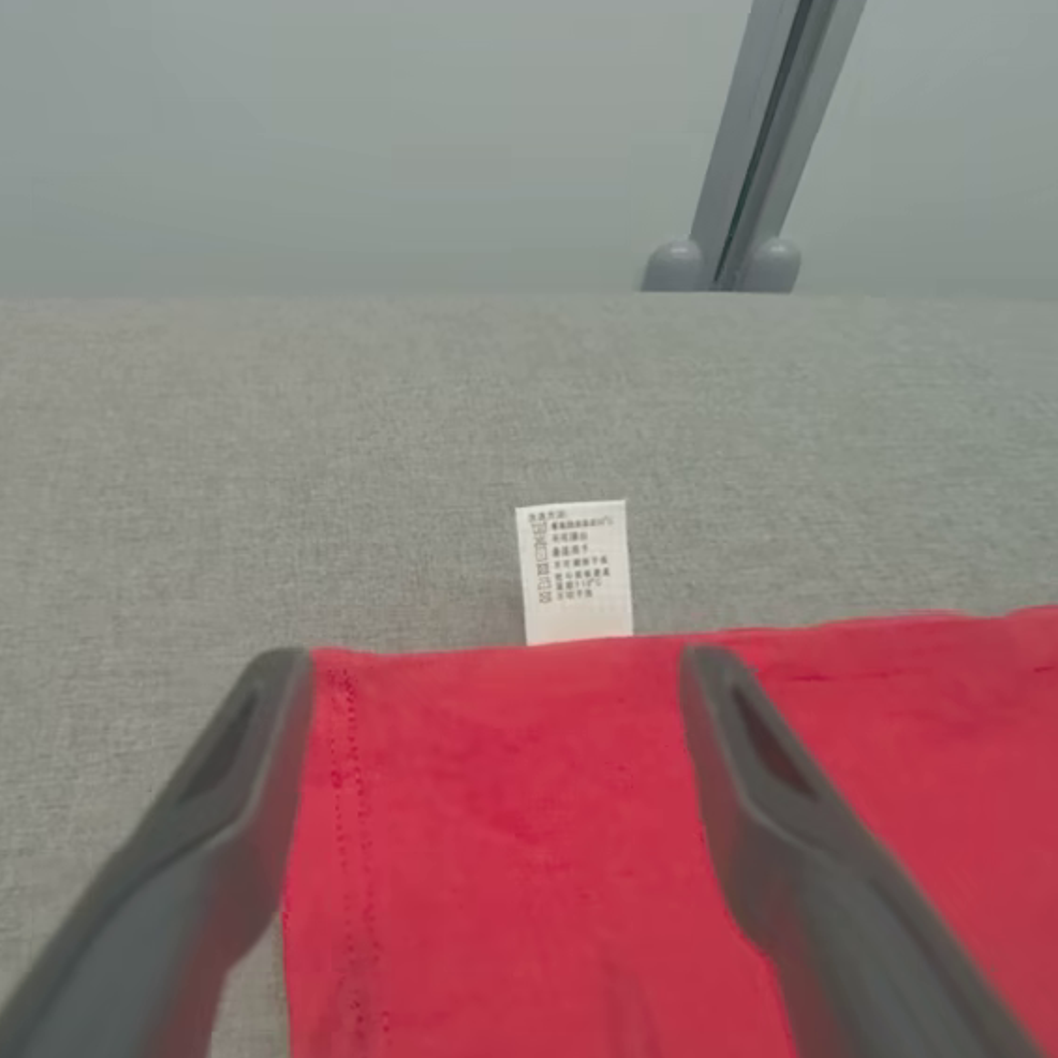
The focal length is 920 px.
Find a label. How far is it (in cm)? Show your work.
Pixel: (573, 570)
Edges: (569, 502), (580, 638)
Size in pixels = √((580 − 569)² + (638 − 502)²) = 136 px
True size ≈ 3.2 cm
Depth = focal length × true size ÷ size in pixels = 920 × 3.2 ÷ 136 = 21.6 cm
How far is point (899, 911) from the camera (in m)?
0.071
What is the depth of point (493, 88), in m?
0.529
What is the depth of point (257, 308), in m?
0.320
